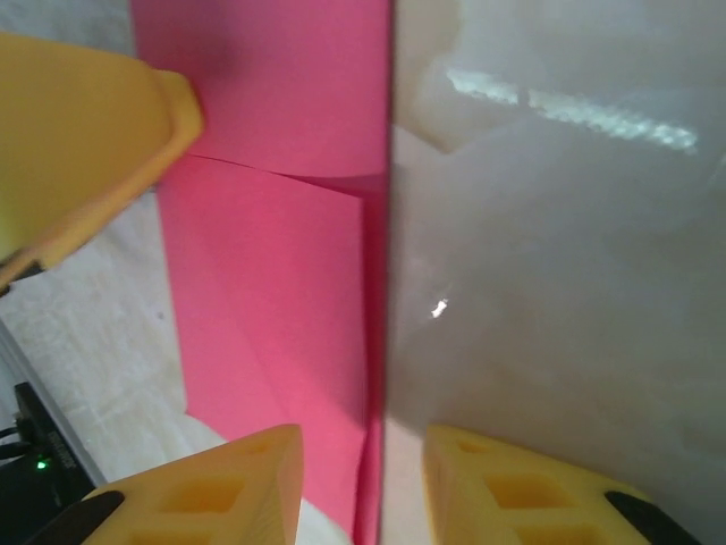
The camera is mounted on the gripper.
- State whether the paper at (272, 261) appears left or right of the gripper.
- I'd say left.
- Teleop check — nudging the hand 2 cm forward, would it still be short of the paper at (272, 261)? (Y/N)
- Y
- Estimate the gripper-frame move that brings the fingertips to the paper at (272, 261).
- The gripper should go 2.3 cm left, 2.7 cm up and 3.5 cm forward.
